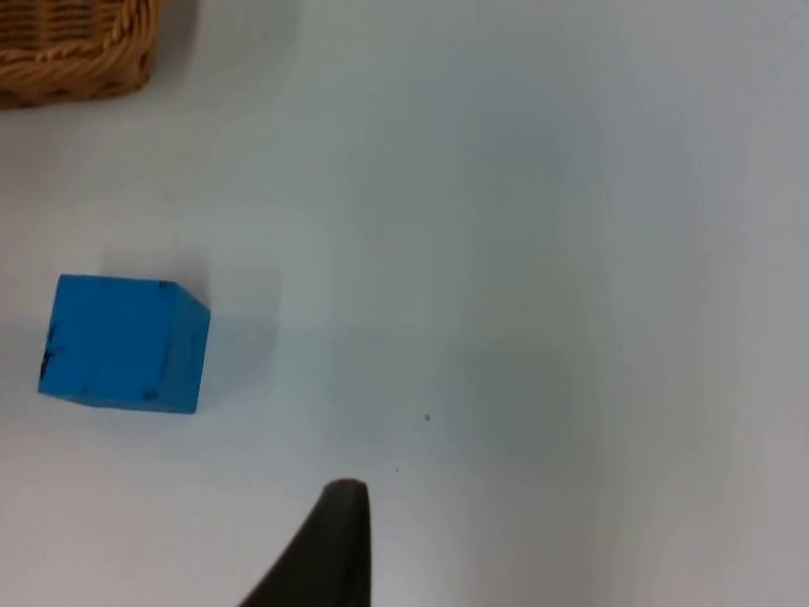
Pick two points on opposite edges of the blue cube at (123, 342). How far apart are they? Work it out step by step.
Physical size ≈ 6.5 cm
Edges: (48, 333), (205, 353)
Apparent size = √((205 − 48)² + (353 − 333)²) = 158 px
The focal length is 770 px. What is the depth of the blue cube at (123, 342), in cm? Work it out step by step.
Distance from the camera = focal length × physical size ÷ apparent size = 770 × 6.5 ÷ 158 = 31.7 cm
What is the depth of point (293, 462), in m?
0.342
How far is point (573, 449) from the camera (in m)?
0.338
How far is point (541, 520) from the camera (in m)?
0.332
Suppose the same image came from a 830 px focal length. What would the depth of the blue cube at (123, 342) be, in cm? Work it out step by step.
Distance from the camera = focal length × physical size ÷ apparent size = 830 × 6.5 ÷ 158 = 34.1 cm
